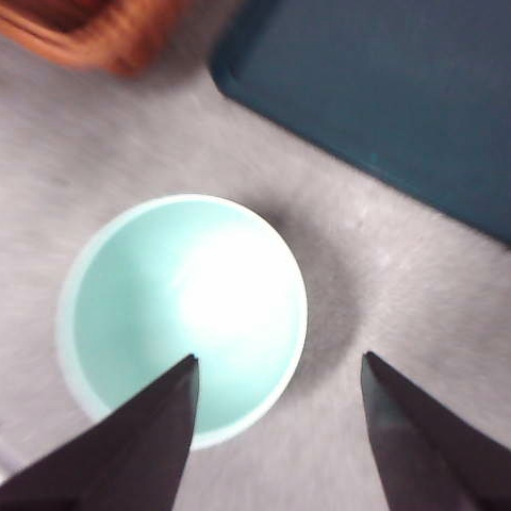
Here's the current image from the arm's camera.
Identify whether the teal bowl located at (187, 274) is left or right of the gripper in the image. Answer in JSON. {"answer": "left"}
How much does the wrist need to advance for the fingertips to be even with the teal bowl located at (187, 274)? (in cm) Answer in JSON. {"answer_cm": 16.0}
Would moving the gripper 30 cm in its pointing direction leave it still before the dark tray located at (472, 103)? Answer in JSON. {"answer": false}
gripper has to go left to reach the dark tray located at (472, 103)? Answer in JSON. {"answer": false}
